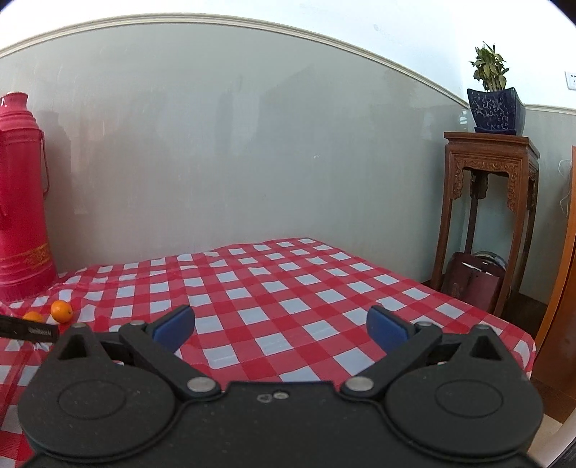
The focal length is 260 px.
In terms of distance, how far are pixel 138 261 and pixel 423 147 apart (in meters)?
0.946

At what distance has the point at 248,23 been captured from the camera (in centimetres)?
47.8

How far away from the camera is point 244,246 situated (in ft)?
1.930

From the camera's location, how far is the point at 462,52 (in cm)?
87.3

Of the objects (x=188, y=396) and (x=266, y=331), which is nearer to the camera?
(x=188, y=396)

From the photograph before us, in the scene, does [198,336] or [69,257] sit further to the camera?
[69,257]

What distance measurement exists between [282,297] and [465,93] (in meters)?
1.331

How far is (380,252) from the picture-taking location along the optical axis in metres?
0.818

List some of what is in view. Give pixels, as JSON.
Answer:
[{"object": "wooden stand", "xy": [517, 233]}, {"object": "potted plant", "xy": [495, 97]}]

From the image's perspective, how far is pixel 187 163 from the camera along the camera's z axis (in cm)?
51.4

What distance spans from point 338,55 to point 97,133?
0.636 m

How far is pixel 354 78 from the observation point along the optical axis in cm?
63.6

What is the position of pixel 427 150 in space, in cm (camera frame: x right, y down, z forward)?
(52.9, -34.2, 83.0)

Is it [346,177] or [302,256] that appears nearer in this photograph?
[302,256]

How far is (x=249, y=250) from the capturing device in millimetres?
565

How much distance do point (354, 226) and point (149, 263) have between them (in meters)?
0.543

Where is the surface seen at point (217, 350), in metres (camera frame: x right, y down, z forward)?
(-0.064, 0.105, 0.249)

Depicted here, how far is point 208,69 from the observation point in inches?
18.81
